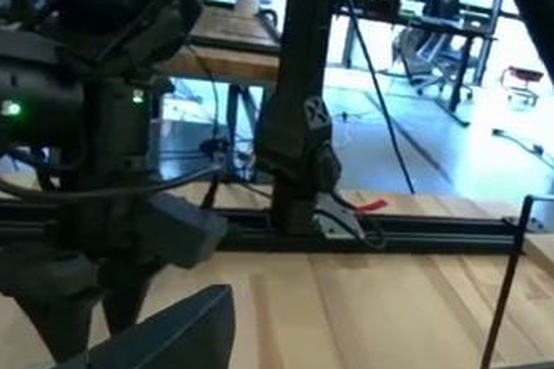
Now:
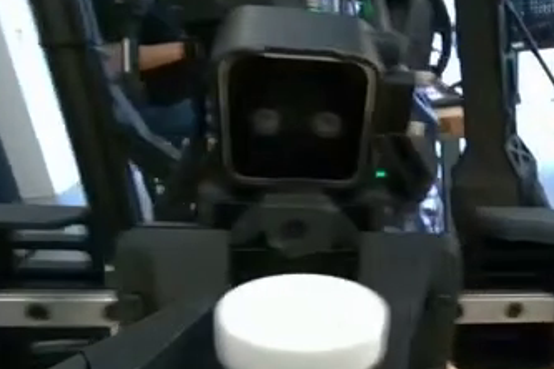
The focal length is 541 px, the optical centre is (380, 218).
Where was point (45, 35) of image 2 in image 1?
out of view
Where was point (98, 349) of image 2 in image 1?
on the gripper
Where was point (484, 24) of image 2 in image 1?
out of view
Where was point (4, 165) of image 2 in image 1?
out of view
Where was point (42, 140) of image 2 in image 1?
out of view
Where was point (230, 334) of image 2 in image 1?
moved
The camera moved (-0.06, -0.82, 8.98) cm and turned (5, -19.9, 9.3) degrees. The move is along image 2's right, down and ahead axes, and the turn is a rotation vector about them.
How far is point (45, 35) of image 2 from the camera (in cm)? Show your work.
Same point in image 1: out of view, so can't triangulate
Depth ~ 42.2 cm
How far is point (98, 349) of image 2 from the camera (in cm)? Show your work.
Same point in image 1: it moves with the camera, so can't triangulate
Depth ~ 7.4 cm
